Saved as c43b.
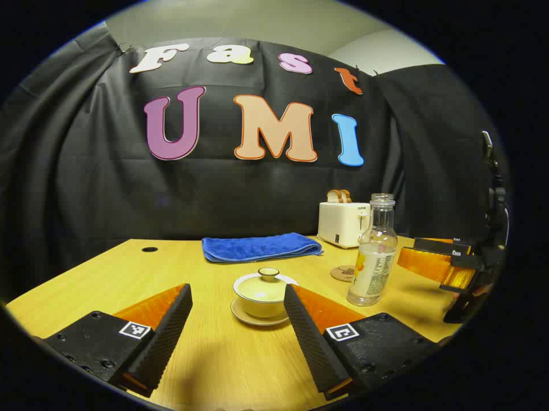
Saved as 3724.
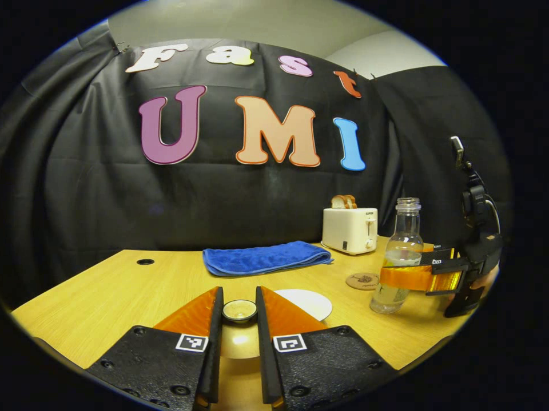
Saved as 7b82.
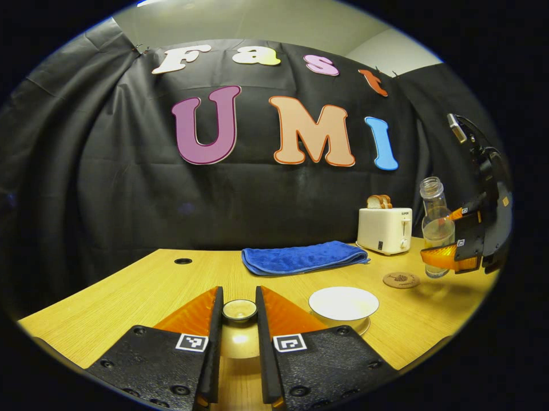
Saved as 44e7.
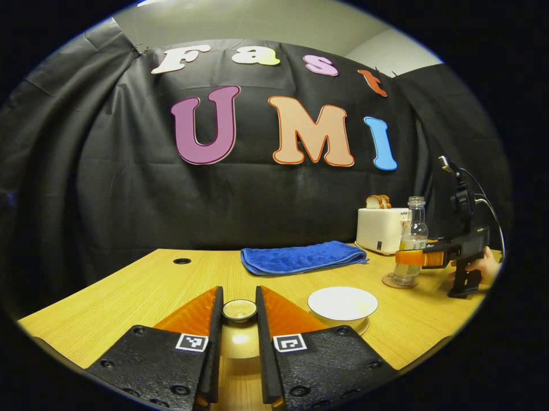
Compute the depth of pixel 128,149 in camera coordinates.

around 482 millimetres

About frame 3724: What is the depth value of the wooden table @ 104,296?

around 170 millimetres

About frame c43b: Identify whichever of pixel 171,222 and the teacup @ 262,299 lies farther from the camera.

pixel 171,222

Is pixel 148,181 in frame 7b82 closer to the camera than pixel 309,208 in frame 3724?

yes

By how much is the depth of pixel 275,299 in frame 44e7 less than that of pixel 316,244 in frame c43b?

398 millimetres

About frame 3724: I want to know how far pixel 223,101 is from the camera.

around 594 millimetres

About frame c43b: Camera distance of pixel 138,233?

around 556 millimetres

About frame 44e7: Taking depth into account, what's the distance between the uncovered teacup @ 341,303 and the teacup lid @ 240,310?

around 133 millimetres

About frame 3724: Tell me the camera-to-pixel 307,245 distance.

around 572 millimetres

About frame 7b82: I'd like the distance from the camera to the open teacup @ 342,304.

around 177 millimetres

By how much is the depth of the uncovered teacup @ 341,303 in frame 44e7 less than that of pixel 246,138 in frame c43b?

474 millimetres

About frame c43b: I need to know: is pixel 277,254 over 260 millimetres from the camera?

yes

